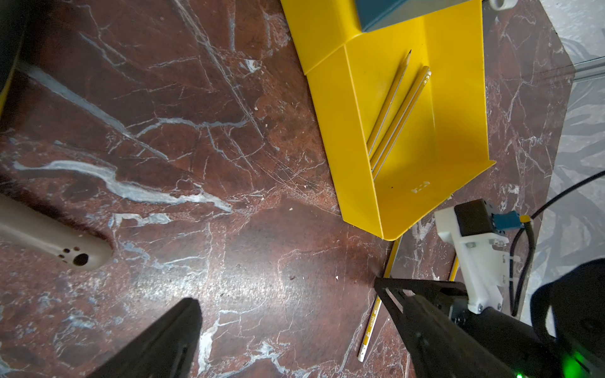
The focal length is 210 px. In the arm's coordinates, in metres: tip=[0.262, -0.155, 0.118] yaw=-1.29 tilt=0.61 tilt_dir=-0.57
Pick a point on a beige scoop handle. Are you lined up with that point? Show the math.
Beige scoop handle: pixel (48, 238)
Going straight down, the gripper lands at: (244, 238)
Gap right in the image: about -0.117 m
Gap up in the image: about 0.020 m
Image right, in the arm's axes = (cos(yaw), sin(yaw)) = (cos(-1.29), sin(-1.29)) = (0.277, -0.961)
Image up, in the arm's axes = (-sin(yaw), cos(yaw)) = (0.961, 0.277)
Move = gap right * image right + gap up * image up = -0.117 * (0.277, -0.961) + 0.020 * (0.961, 0.277) = (-0.013, 0.118) m
New position = tip + move = (0.262, -0.155) + (-0.013, 0.118) = (0.249, -0.037) m
Distance to move = sqrt((-0.013)^2 + 0.118^2) = 0.119 m
Lined up (within 0.02 m)? 0.119 >= 0.02, so no
